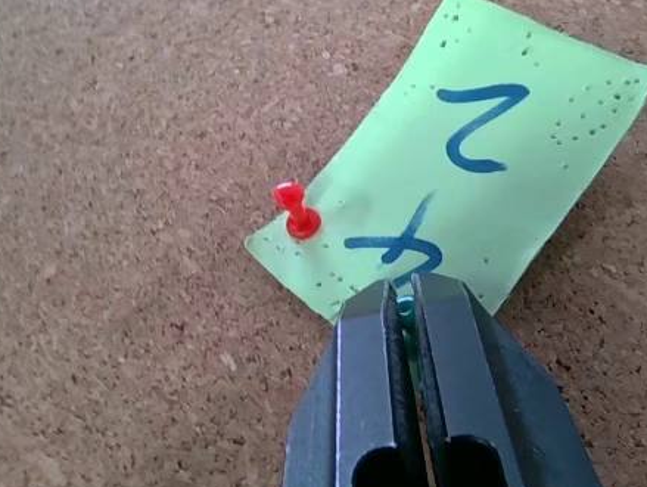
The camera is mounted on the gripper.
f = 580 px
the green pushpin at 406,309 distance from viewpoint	10.0 centimeters
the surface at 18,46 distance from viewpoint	18.8 centimeters
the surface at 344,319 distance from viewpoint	9.2 centimeters
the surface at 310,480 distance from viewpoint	6.3 centimeters
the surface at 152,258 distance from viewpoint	13.7 centimeters
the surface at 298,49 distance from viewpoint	15.9 centimeters
